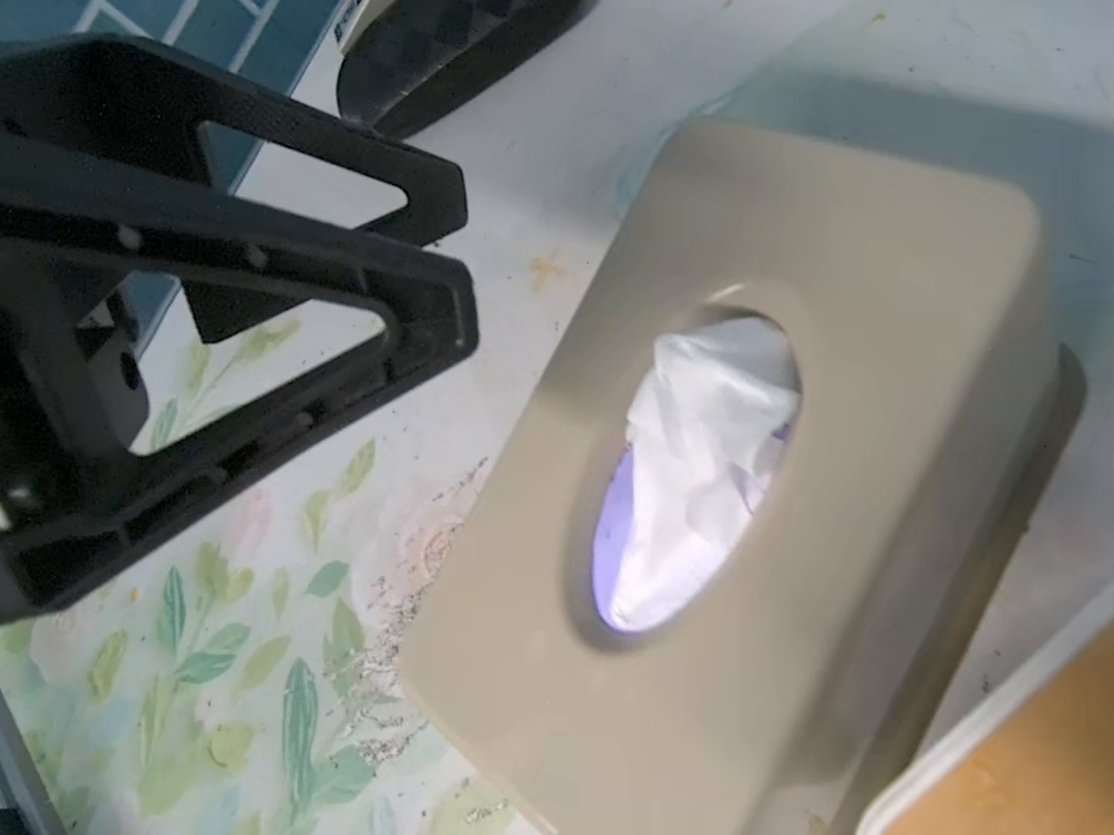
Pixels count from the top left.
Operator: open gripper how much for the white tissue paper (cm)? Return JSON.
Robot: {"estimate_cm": 3.5}
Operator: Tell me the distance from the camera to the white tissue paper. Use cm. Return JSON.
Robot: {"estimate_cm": 17.4}
